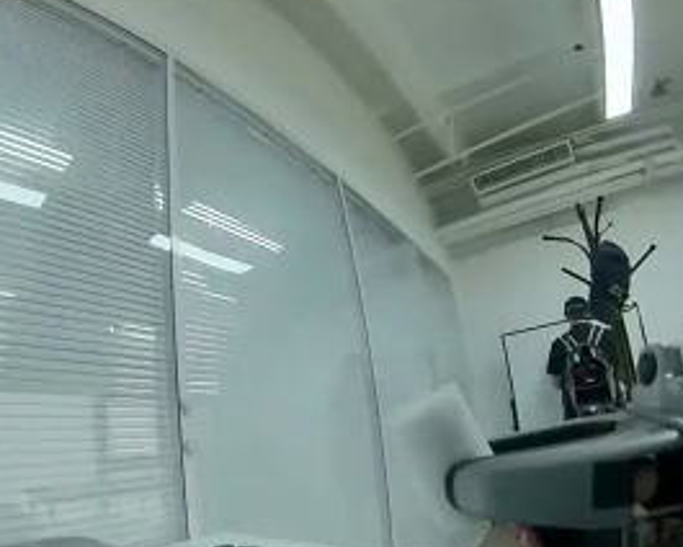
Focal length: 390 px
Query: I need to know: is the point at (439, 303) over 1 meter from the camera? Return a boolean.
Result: true
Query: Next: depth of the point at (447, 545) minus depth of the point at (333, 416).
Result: 0.66 meters
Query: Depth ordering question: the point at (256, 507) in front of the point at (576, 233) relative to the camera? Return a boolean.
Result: true
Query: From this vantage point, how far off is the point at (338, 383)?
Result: 1.45 meters
